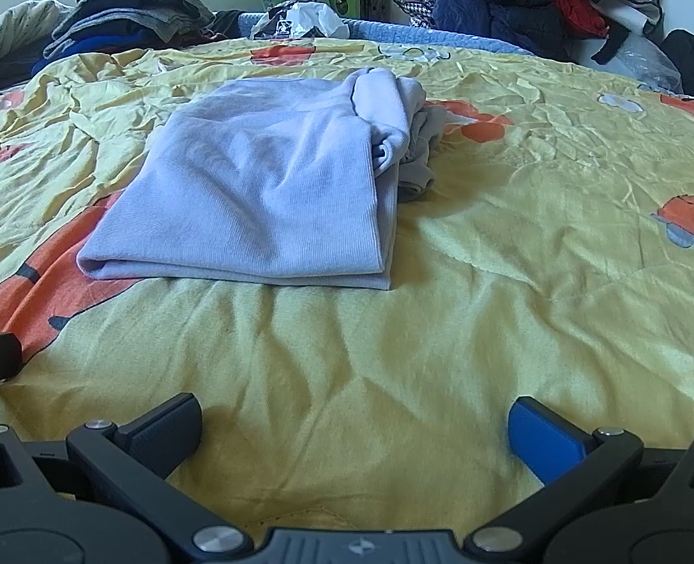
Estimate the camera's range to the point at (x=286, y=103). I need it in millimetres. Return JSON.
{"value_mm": 348}
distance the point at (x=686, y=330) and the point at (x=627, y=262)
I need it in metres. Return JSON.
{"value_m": 0.052}
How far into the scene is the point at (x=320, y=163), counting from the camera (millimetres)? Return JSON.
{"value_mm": 227}
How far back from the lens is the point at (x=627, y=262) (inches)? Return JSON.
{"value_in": 8.4}
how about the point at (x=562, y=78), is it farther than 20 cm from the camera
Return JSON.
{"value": true}
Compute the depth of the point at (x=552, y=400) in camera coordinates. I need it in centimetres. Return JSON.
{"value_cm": 14.6}
